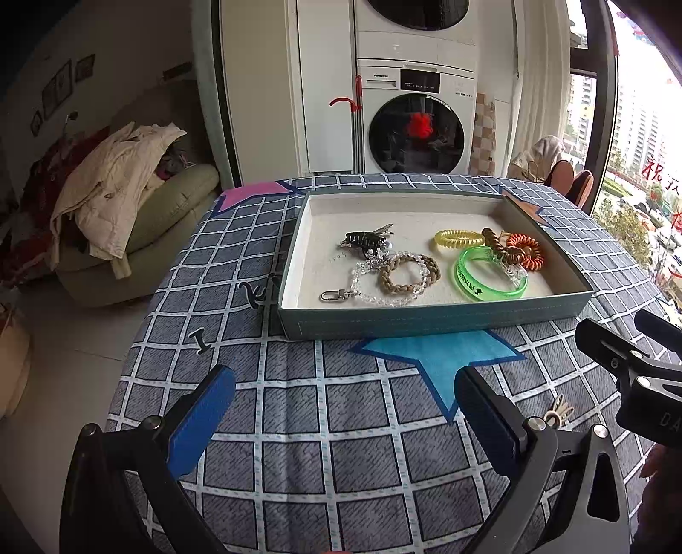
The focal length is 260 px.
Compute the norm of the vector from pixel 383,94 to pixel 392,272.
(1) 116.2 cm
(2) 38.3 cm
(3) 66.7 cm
(1)
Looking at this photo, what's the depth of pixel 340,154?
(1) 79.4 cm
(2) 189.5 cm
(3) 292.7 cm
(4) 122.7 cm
(4)
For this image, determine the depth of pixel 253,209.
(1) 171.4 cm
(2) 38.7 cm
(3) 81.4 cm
(2)
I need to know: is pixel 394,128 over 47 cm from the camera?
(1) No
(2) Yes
(2)
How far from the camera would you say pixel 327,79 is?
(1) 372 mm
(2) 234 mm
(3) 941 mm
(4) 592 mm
(3)
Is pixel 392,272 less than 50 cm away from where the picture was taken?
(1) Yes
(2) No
(1)
